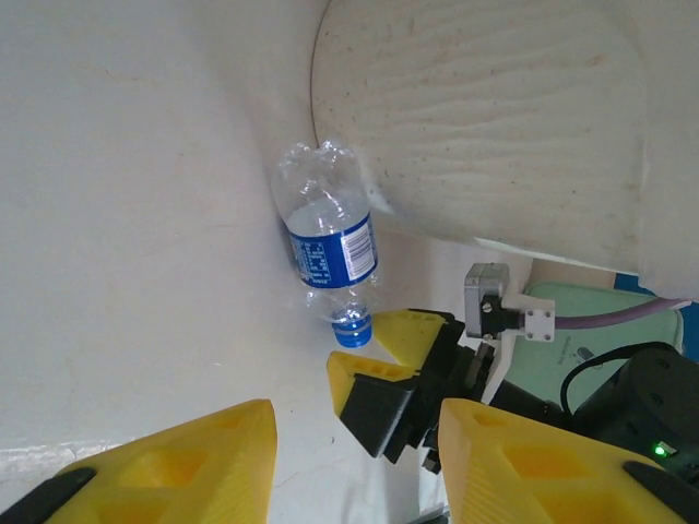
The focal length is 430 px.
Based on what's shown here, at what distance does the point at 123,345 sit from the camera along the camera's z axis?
0.226m

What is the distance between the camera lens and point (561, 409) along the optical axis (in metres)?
0.274

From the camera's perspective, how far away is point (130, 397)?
0.232 meters

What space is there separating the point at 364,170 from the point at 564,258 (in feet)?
0.454

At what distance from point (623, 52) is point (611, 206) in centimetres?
6.7

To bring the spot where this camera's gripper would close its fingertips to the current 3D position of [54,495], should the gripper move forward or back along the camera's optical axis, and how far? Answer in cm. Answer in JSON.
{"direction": "back", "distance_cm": 3.6}

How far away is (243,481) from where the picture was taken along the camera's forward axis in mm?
70

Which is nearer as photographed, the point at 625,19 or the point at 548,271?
the point at 625,19

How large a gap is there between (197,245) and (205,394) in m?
0.095

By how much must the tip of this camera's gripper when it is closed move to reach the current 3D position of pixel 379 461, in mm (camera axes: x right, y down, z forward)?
(29, 173, 352)

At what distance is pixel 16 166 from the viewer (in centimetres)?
18.1

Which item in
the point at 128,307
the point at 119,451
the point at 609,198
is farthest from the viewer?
the point at 128,307

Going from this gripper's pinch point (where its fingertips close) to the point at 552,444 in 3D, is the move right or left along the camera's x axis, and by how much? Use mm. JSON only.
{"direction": "right", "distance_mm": 31}

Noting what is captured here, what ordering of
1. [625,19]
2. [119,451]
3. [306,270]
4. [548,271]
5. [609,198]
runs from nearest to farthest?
1. [119,451]
2. [625,19]
3. [609,198]
4. [306,270]
5. [548,271]

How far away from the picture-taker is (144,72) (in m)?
0.216

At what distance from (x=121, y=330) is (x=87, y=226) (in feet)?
0.185

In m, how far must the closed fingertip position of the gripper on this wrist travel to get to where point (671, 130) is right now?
0.171

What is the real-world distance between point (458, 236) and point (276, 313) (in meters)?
0.137

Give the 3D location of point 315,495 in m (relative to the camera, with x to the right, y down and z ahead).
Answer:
(-0.030, 0.202, 0.369)

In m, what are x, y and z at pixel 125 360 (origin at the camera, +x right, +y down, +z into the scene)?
(-0.120, 0.053, 0.227)

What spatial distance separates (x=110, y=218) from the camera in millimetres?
213

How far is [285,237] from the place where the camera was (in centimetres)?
30.5

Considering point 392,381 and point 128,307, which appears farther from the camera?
point 392,381

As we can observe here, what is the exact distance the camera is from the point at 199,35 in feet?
0.776

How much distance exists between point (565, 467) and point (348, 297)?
0.770 feet

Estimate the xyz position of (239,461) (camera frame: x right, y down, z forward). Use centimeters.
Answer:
(-1.8, 3.2, 6.8)

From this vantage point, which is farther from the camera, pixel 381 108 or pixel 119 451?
pixel 381 108
